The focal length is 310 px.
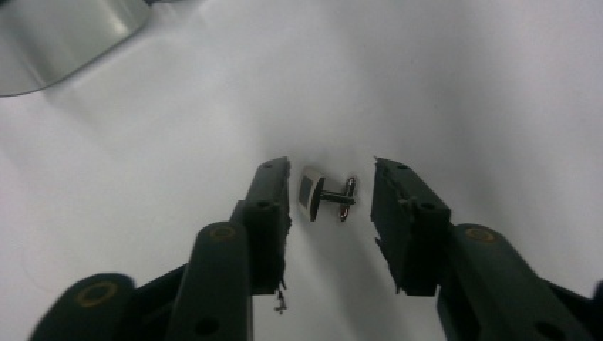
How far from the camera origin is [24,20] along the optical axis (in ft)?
0.36

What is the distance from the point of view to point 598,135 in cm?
11.7

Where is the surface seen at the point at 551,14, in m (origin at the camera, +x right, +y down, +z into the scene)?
(0.089, -0.055, 0.109)

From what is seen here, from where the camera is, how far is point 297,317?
0.13 meters

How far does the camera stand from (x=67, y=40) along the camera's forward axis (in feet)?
0.36

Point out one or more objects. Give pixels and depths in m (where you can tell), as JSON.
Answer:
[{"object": "small silver cufflink", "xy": [326, 193]}, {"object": "white table", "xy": [461, 85], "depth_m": 0.113}]

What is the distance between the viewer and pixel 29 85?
11.2 centimetres

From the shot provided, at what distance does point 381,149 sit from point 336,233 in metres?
0.04

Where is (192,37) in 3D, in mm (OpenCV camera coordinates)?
(-39, -47, 110)

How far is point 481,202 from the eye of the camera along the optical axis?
0.12 metres

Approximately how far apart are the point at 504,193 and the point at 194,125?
0.12 meters

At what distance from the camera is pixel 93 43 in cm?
11.0

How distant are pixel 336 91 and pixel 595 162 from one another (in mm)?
105

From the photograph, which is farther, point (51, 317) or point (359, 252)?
point (359, 252)

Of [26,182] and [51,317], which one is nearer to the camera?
[51,317]

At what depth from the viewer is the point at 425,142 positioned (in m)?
0.12

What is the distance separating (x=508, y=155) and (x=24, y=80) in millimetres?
182
